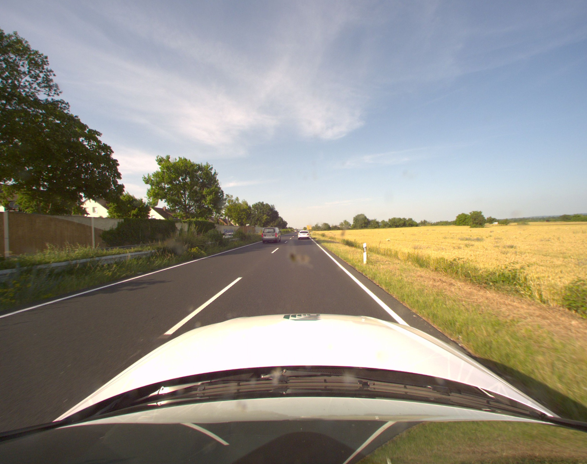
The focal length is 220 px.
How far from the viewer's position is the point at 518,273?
724cm

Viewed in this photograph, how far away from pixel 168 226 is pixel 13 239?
1733 cm

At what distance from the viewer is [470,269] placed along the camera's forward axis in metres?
9.09

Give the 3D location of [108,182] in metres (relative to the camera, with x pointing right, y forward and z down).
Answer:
(-21.38, 26.40, -5.67)

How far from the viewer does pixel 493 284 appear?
7657 millimetres

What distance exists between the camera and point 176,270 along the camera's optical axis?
8939 millimetres

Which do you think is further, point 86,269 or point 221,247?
point 221,247

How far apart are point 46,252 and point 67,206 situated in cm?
2291

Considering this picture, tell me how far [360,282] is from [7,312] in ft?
25.2

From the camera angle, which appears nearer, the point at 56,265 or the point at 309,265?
the point at 56,265

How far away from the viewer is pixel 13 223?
15596 millimetres

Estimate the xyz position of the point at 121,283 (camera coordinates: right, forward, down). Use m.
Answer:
(-5.10, 6.81, 1.52)

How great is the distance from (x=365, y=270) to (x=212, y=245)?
13.1 metres

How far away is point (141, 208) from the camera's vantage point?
31405mm

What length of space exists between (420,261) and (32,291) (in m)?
15.2

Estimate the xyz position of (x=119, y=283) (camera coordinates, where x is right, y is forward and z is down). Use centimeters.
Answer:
(-522, 689, 151)

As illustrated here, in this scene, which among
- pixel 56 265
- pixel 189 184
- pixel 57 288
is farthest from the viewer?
pixel 189 184

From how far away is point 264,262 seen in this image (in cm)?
1063

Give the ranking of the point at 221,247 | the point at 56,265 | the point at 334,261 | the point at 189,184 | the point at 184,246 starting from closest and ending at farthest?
the point at 56,265
the point at 334,261
the point at 184,246
the point at 221,247
the point at 189,184

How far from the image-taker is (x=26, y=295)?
5421mm

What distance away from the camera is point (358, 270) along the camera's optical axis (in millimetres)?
8128

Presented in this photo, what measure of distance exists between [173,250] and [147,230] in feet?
66.0

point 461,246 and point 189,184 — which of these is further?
point 189,184
